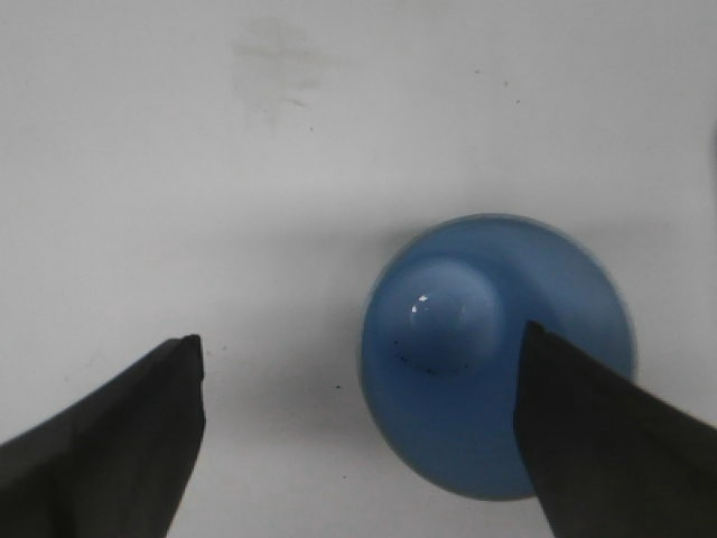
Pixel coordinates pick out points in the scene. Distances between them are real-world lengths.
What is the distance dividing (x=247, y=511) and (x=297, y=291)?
3.52 inches

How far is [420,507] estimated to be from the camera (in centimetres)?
22.5

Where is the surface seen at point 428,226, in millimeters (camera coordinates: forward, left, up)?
(232, -29, 7)

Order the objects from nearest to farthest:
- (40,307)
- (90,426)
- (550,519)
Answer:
1. (90,426)
2. (550,519)
3. (40,307)

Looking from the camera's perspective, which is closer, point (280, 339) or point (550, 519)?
point (550, 519)

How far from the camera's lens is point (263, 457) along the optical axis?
8.76 inches

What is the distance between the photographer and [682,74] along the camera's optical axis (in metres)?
0.239

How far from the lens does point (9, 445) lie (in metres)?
0.070

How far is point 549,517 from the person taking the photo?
0.100 meters

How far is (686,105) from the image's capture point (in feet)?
0.782

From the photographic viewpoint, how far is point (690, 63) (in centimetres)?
23.9

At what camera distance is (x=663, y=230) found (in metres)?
0.235

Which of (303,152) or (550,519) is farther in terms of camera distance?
(303,152)

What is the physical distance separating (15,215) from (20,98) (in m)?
0.048

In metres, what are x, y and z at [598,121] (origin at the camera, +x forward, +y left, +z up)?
(0.236, -0.102, 0.052)

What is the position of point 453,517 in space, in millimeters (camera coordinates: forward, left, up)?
(225, -38, -111)

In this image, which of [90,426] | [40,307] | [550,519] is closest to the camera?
[90,426]

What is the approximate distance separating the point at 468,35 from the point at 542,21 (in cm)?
3.3

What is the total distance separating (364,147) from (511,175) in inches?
2.49

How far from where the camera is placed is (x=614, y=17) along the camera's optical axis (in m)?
0.239

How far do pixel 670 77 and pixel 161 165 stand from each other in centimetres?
21.9

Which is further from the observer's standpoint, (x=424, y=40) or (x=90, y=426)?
(x=424, y=40)

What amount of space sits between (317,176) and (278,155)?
1.9 centimetres
